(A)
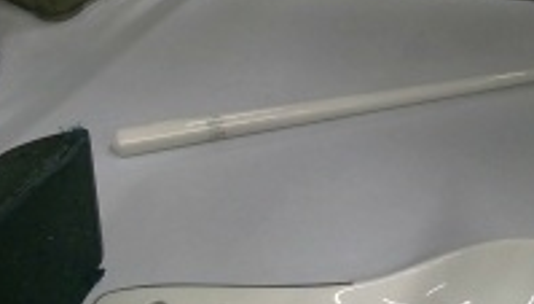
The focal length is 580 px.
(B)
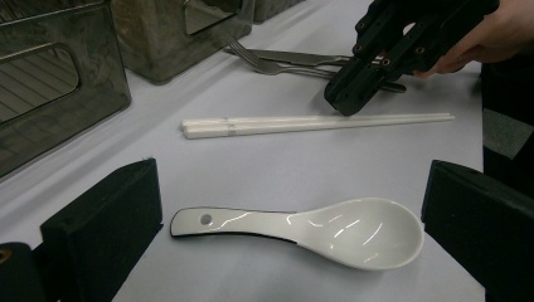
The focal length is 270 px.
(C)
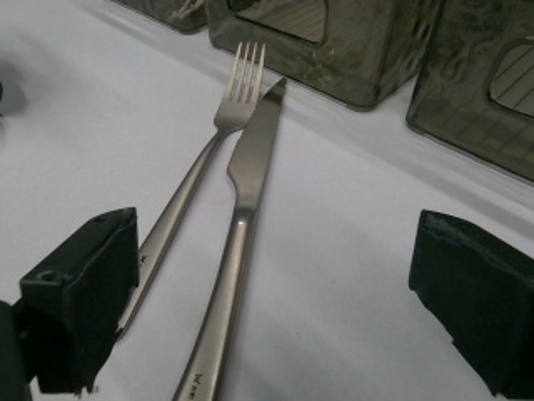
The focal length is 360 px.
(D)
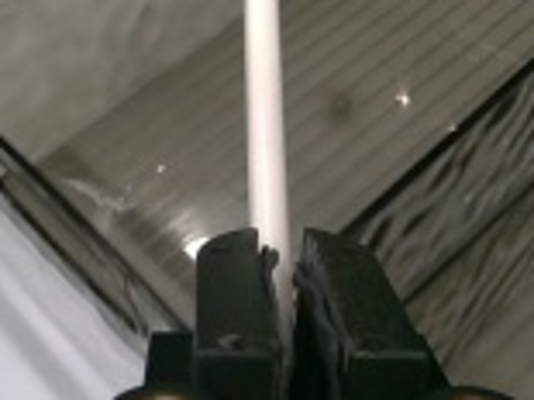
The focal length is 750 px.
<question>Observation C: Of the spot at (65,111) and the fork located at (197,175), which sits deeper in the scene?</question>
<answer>It's the spot at (65,111).</answer>
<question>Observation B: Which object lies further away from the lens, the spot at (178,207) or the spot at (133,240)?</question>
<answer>I'd go with the spot at (178,207).</answer>
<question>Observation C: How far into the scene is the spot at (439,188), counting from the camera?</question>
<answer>Estimated at 0.181 m.</answer>
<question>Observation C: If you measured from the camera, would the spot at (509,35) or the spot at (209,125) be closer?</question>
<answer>The spot at (509,35) sits closer.</answer>
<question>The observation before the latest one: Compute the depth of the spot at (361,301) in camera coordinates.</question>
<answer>Somewhere near 0.145 m.</answer>
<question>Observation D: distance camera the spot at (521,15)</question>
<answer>I'd say 0.341 m.</answer>
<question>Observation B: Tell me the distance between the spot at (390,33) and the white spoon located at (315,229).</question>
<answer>It's about 0.166 m.</answer>
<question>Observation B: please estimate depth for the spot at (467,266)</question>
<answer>It's roughly 0.072 m from the lens.</answer>
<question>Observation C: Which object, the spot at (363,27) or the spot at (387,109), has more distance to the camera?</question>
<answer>My answer is the spot at (387,109).</answer>
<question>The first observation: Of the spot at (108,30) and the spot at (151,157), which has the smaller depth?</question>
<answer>I'd say the spot at (151,157).</answer>
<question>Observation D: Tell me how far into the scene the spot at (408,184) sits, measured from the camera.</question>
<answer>It's 0.194 m away.</answer>
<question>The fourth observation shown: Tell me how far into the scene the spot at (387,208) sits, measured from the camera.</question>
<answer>About 0.194 m.</answer>
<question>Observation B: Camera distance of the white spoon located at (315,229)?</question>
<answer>Around 0.148 m.</answer>
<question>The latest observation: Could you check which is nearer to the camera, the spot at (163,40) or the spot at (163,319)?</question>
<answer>The spot at (163,319) is closer.</answer>
